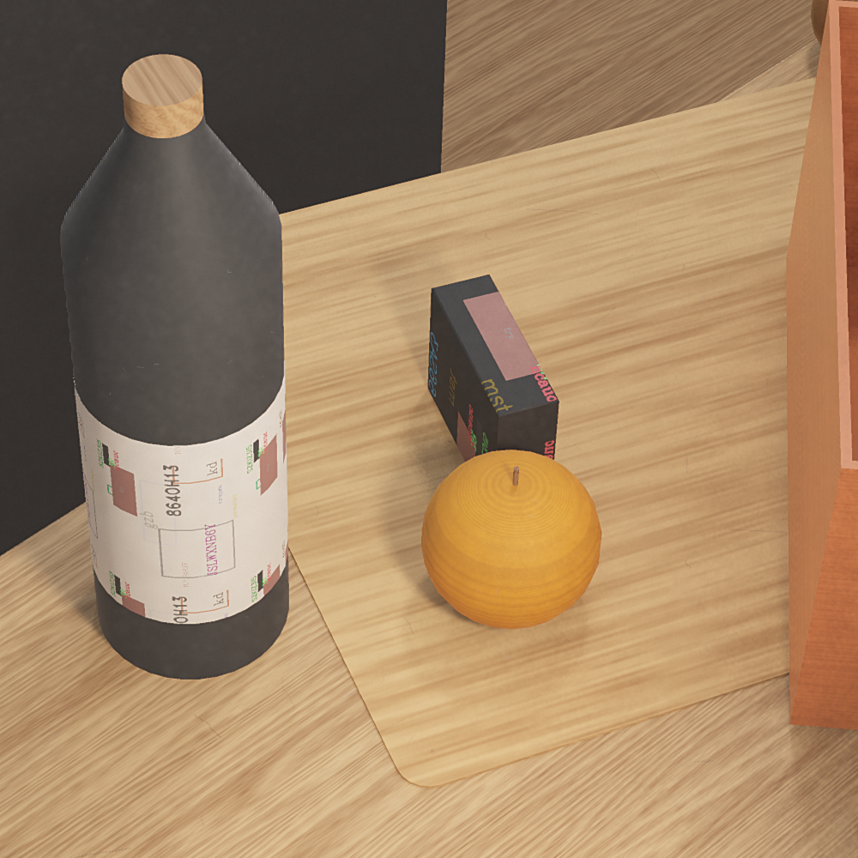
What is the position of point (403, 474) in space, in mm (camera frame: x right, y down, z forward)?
(-12, 22, 1320)

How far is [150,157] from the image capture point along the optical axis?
1045 millimetres

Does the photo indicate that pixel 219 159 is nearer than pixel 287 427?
Yes

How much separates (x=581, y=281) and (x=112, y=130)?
0.426 metres

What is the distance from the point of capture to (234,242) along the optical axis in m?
1.067

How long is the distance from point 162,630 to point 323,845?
4.71 inches

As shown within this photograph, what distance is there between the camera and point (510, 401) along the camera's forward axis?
125.8cm

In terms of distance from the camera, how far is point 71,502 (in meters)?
1.915

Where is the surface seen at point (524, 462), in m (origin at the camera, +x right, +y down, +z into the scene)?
(0.043, 0.015, 1.228)

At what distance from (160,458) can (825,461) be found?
27.8 cm

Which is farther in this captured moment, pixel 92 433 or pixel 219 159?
pixel 92 433

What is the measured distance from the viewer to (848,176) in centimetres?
137.7

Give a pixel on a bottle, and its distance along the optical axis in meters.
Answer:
[179, 386], 1.096 meters

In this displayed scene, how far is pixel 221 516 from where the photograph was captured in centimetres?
116.0

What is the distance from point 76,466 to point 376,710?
71.3cm

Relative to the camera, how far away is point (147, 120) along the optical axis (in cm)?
103.3

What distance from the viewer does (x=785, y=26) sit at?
2611mm

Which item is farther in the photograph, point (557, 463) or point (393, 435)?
point (393, 435)
